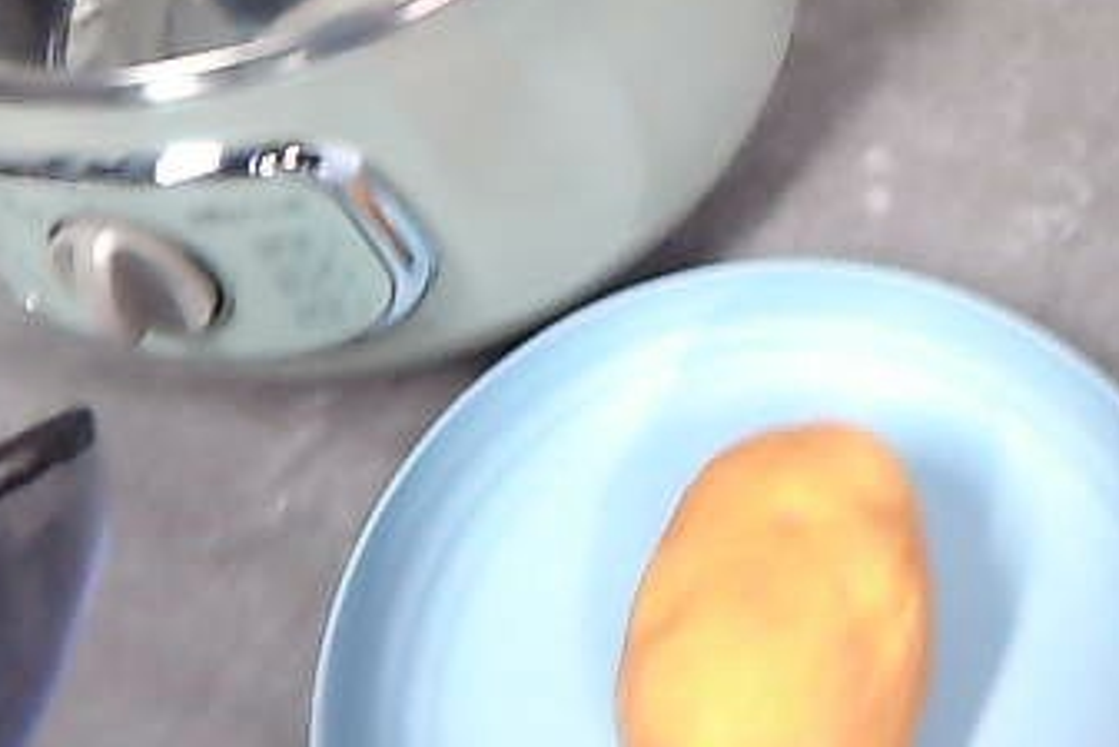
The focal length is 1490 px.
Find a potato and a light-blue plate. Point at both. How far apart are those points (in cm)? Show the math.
Potato: pixel (781, 615), depth ≈ 28.7 cm
Light-blue plate: pixel (443, 672), depth ≈ 35.2 cm
Difference in the image plane ≈ 8.0 cm
Depth difference = 35.2 - 28.7 = 6.5 cm
Total distance = √(difference in the image plane² + depth difference²) = √(8.0² + 6.5²) = 10.3 cm
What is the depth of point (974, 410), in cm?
36.1
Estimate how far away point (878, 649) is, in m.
0.29
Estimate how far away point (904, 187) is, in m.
0.41
